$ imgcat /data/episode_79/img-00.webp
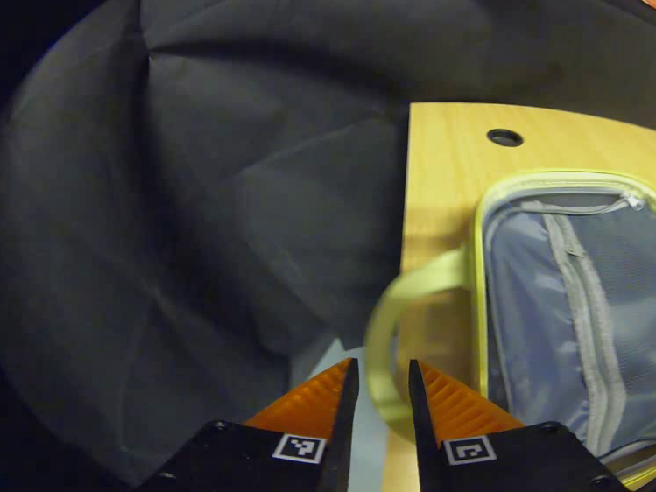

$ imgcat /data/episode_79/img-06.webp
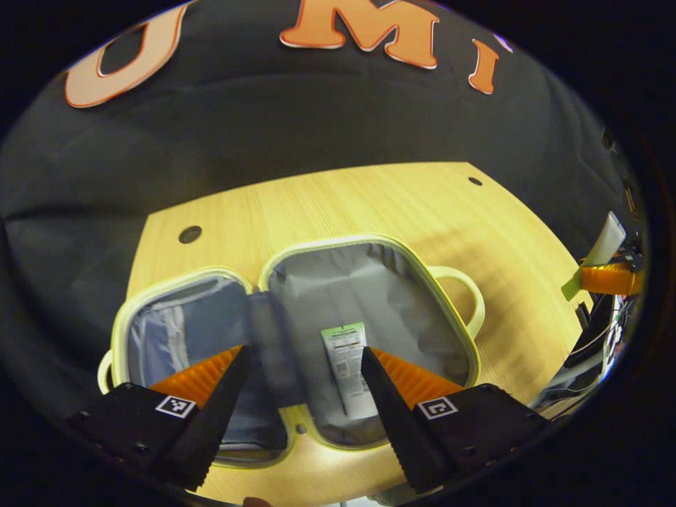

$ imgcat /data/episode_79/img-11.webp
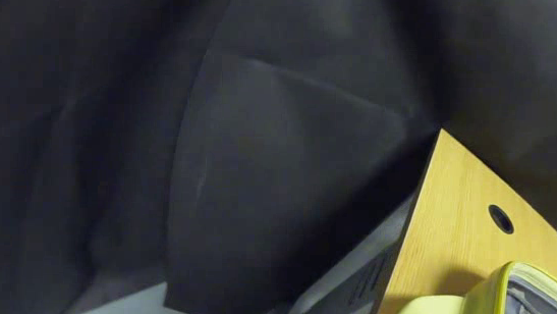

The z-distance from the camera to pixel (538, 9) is 32 cm.
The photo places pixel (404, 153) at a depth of 60 cm.
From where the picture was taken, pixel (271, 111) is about 56 cm away.
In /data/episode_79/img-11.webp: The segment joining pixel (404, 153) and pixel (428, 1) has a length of 33 cm.
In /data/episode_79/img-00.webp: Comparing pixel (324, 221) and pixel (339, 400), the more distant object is pixel (324, 221).
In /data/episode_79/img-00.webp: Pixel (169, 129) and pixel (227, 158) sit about 13 cm from each other.
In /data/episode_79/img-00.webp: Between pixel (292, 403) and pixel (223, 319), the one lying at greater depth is pixel (223, 319).
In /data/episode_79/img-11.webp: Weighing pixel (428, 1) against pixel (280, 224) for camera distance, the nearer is pixel (428, 1).
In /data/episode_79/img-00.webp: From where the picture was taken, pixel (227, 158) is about 47 cm away.
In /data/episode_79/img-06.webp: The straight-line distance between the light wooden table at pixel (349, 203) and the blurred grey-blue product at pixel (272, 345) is 39 cm.
